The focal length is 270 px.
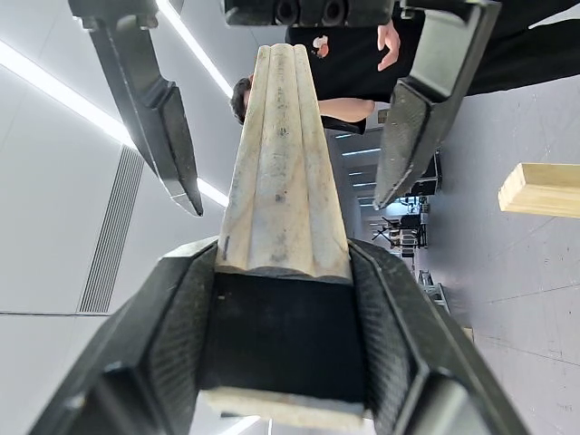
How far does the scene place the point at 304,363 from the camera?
0.238 feet

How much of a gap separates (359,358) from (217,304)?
1.79 inches

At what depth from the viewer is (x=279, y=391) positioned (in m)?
0.073

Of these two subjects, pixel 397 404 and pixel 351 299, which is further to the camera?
pixel 351 299

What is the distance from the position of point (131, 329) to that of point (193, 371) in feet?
0.083

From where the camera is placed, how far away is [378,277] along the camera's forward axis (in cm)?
6.6

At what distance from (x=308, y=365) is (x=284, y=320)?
0.62 inches

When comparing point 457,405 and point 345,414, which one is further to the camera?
point 345,414

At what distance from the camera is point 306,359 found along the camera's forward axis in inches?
2.85

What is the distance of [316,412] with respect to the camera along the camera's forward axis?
2.90 inches

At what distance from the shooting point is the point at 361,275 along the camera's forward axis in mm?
74

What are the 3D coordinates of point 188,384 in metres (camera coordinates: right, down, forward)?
(-0.024, 0.037, 0.066)

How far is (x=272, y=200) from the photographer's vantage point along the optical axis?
101 mm

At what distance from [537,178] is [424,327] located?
0.597ft

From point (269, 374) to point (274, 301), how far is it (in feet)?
0.070

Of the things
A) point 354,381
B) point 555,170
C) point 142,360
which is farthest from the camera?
point 555,170

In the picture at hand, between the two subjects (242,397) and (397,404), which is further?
(242,397)

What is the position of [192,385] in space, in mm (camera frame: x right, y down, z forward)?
(-24, 38, 69)

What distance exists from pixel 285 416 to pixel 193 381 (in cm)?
2.7

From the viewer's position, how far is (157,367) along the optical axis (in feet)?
0.165

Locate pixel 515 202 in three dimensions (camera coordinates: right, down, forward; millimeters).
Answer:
(154, -20, 188)

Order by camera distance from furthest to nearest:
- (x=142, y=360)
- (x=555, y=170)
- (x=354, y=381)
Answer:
(x=555, y=170) > (x=354, y=381) > (x=142, y=360)

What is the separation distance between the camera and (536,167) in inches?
6.84
